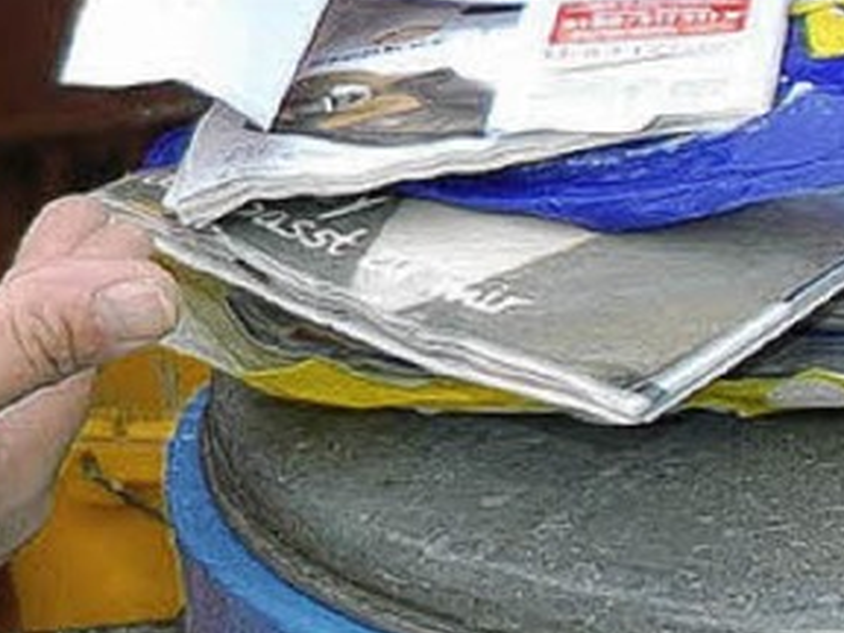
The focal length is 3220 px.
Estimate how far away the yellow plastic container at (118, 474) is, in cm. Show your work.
Edge pixels: (128, 358), (102, 628)
Actual size: about 20.7 cm
Size in the image = sqrt((128 - 102)^2 + (628 - 358)^2) = 271 px
Depth = focal length * actual size / size in the image = 3220 * 20.7 / 271 = 246.0 cm
